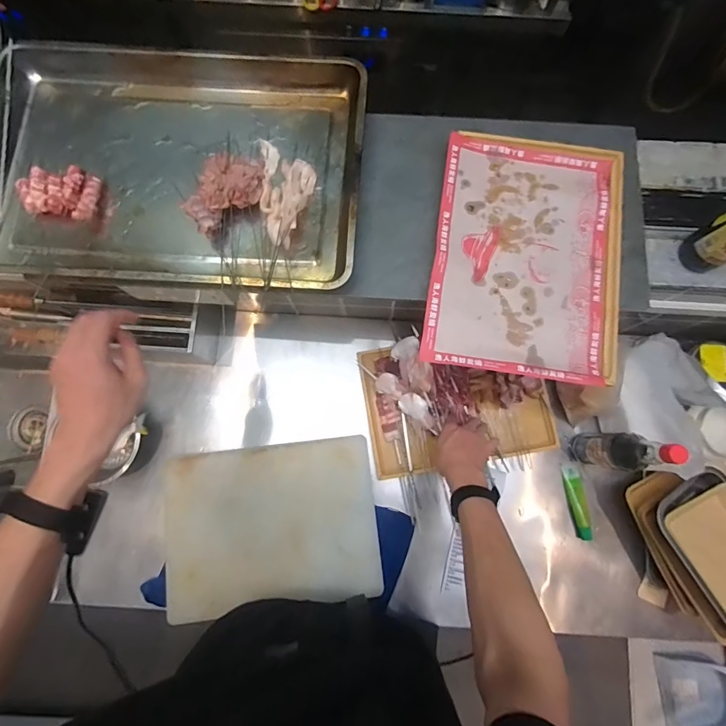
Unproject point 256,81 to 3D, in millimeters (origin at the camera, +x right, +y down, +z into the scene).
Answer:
(-178, -471, 668)

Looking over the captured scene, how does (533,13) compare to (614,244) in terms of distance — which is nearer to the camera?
(614,244)

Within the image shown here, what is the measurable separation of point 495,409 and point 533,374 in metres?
0.258

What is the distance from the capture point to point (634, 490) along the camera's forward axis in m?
0.745

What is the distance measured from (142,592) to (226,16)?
5.379 ft

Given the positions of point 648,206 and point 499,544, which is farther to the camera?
point 648,206

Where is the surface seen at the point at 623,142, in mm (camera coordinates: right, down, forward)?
(411, -348, 631)

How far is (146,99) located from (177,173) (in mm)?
139

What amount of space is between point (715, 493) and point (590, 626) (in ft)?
1.105

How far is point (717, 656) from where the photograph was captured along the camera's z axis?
4.540 ft

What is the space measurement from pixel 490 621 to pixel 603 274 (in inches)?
19.04

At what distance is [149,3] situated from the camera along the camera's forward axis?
1.263 m

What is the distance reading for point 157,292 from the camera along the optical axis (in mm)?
658

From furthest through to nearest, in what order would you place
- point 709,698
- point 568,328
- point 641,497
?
point 709,698
point 641,497
point 568,328

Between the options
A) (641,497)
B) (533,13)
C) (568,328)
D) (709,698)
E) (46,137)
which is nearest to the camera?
(568,328)

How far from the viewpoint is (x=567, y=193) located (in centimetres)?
60.7

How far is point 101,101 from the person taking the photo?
2.111ft

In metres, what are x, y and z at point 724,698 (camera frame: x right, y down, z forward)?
(1.222, 1.136, 1.352)

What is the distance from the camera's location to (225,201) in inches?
23.08

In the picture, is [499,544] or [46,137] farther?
[46,137]

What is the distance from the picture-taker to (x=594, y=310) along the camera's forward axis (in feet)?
1.888

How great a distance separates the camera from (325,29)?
53.91 inches

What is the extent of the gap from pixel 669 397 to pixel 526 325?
0.325 meters
